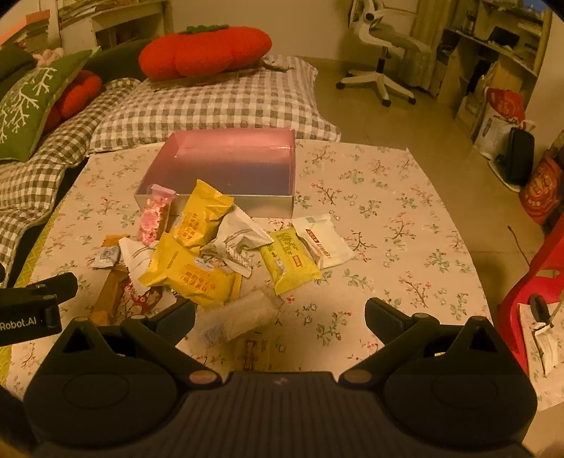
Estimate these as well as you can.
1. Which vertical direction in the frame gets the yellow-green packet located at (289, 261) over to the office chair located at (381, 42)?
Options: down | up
up
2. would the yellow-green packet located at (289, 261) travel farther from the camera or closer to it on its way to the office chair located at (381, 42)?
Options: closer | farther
farther
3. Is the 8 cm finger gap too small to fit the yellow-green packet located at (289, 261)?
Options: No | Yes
No
